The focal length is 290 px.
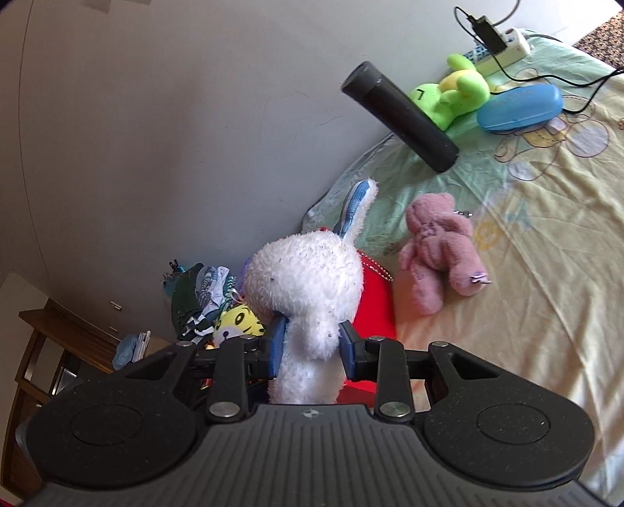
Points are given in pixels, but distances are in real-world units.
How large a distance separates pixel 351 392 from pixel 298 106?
618 millimetres

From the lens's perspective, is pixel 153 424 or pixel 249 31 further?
pixel 249 31

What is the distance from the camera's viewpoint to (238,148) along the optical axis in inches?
28.72

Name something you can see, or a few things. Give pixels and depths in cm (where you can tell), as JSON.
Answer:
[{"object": "black flask", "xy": [401, 116], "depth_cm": 37.0}, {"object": "blue glasses case", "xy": [518, 107]}, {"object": "pink teddy bear", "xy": [436, 249], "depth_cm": 31.2}, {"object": "white power strip", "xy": [517, 48], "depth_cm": 31.9}, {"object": "black charger", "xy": [484, 27]}, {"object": "lime green plush", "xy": [452, 97], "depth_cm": 38.4}]

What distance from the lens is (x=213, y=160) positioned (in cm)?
76.4

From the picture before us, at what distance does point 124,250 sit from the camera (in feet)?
3.695

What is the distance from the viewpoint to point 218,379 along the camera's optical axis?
2.66 inches

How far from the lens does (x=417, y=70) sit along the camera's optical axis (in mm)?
522

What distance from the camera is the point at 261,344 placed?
0.102m

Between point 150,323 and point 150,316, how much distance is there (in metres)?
0.145

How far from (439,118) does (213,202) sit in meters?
0.704

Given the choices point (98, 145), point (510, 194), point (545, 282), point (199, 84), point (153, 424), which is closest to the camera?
point (153, 424)

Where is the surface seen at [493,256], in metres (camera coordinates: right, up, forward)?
(0.202, -0.004, 0.280)

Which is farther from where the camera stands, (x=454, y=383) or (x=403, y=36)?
(x=403, y=36)

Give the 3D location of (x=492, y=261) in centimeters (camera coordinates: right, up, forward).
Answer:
(20.0, -0.9, 28.0)

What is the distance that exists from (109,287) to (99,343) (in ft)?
2.990

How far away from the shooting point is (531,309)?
0.702 ft

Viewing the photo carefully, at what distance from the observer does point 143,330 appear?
5.920 ft
